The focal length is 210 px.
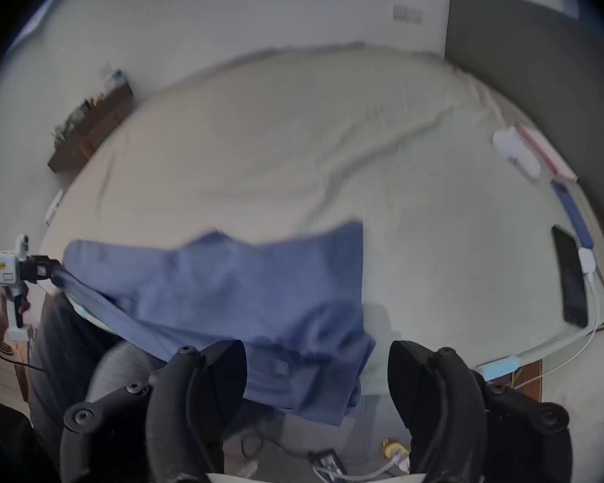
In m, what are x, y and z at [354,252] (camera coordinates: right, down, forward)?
(0.051, 0.011, 0.201)

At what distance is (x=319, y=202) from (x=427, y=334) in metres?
0.181

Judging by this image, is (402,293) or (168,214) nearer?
(402,293)

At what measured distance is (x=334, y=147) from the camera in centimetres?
28.9

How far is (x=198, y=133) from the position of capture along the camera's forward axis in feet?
1.301

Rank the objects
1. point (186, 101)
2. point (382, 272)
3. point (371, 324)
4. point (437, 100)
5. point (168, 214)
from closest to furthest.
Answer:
point (371, 324) < point (382, 272) < point (168, 214) < point (437, 100) < point (186, 101)

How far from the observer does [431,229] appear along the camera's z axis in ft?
0.662

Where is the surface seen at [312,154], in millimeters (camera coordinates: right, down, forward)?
(13, -126, 286)

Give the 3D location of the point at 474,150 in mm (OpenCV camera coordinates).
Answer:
(306, -172, 265)

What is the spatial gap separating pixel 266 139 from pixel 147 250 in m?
0.253

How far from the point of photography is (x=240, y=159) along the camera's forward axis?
30.6 centimetres

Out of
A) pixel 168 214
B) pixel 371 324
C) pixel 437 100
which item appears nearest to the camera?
pixel 371 324

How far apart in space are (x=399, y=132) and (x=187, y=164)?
0.376m

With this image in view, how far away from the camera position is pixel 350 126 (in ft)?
1.039

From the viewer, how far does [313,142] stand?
30.1 cm

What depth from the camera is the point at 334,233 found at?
21.3 cm

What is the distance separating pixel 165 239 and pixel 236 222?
0.111 m

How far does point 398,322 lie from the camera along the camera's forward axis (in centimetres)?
16.2

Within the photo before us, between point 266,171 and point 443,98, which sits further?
point 443,98

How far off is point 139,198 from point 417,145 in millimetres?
497

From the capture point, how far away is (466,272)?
0.559 ft

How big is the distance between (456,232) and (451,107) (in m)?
0.407

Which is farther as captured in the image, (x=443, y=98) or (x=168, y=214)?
(x=443, y=98)
